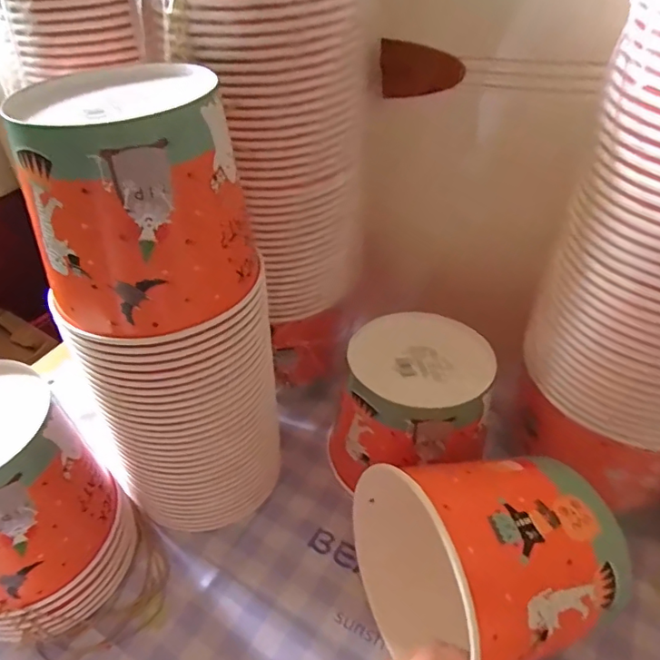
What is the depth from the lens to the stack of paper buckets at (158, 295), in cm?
44.6
